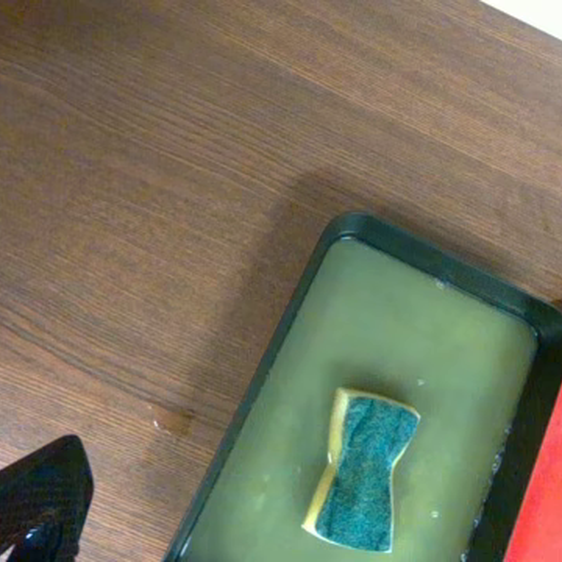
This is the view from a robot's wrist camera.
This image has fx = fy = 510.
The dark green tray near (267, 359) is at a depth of 33.2cm.
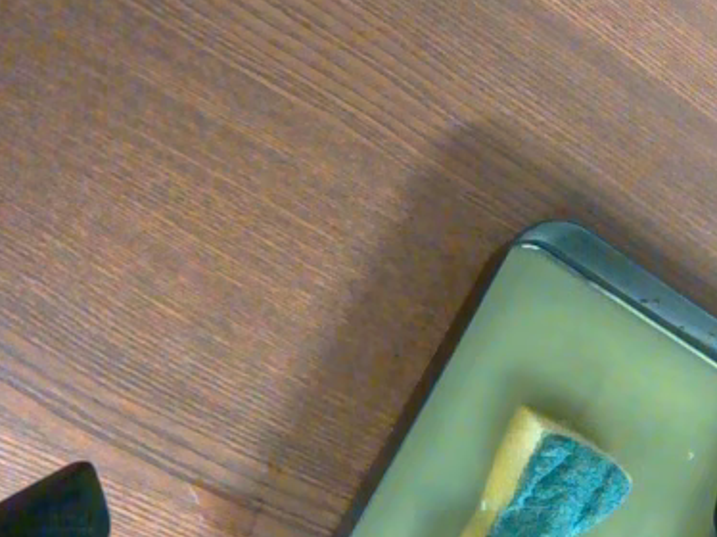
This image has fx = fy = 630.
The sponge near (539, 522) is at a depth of 26.5cm.
